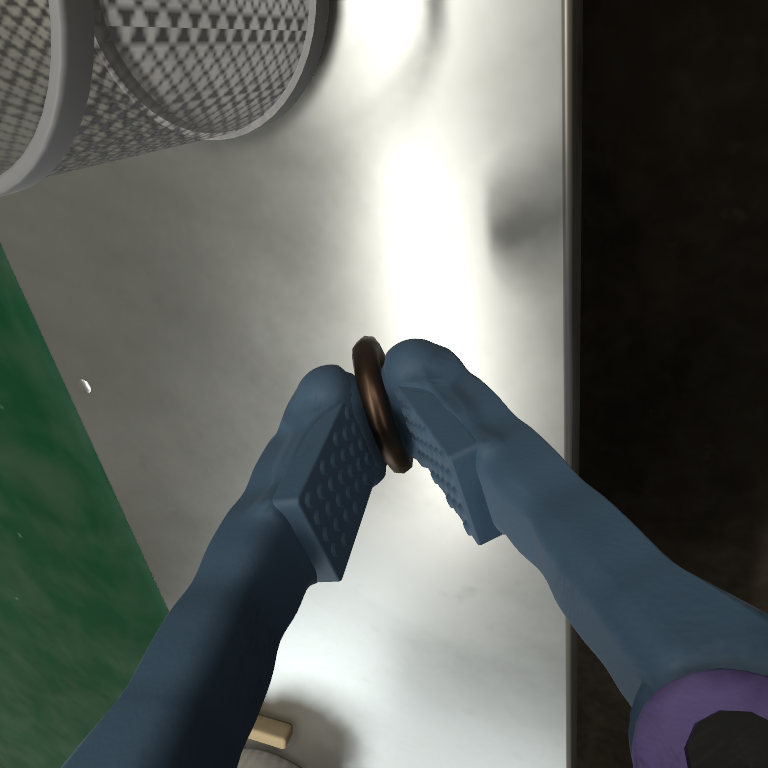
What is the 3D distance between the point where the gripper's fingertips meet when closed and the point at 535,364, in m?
0.081

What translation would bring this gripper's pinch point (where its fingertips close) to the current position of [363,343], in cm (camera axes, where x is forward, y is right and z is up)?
(-0.7, -0.5, 1.3)

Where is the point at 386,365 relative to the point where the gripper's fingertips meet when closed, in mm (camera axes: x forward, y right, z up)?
(-15, 1, 8)

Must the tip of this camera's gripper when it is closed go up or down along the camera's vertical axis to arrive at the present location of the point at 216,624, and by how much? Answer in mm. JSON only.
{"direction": "down", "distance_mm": 30}

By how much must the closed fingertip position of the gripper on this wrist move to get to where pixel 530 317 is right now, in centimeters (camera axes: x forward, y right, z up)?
(5.4, 4.8, 2.6)

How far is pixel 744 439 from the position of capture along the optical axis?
966mm

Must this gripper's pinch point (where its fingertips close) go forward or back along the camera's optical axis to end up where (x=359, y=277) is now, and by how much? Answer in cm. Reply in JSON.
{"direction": "forward", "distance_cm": 6.8}

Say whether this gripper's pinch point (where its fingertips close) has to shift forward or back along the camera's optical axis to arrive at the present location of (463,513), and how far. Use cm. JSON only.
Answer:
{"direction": "back", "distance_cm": 3.3}

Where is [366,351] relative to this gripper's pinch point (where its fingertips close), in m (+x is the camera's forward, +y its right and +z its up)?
(-0.009, -0.004, 0.012)

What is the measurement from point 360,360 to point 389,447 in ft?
0.065

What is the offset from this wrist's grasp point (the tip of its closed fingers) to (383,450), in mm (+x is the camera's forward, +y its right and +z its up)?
(-11, 0, -10)

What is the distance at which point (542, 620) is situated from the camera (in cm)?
25.5

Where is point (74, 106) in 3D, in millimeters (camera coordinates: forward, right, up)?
(100, -53, 48)

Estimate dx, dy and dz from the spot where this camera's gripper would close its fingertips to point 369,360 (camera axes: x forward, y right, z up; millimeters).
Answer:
(-11, -3, 10)

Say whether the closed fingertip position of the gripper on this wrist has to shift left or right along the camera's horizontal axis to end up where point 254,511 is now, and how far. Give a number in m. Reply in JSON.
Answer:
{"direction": "left", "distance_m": 0.022}

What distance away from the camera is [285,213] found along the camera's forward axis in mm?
202

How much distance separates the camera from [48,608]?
430mm

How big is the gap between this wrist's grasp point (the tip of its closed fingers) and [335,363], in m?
0.093
